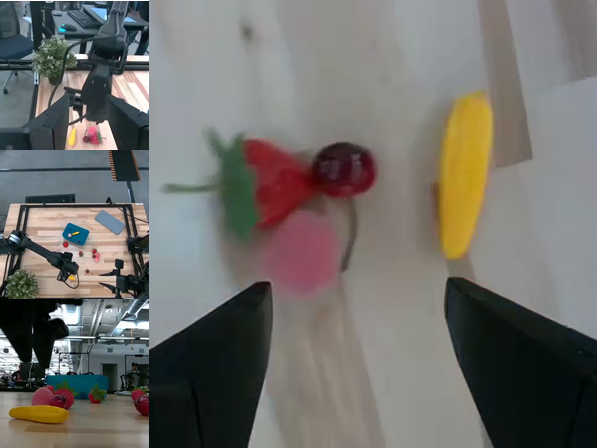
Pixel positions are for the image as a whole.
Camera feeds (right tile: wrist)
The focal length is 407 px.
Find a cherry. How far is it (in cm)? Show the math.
Pixel: (342, 167)
Opposite edges: (310, 169), (376, 169)
Apparent size = 376 - 310 = 66 px
Physical size ≈ 2.4 cm
Distance from the camera = focal length × physical size / apparent size = 407 × 2.4 / 66 = 14.8 cm
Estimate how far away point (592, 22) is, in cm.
15.6
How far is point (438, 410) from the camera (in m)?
0.182
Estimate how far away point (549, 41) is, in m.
0.157
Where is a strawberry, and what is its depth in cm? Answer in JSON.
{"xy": [259, 185], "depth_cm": 13.6}
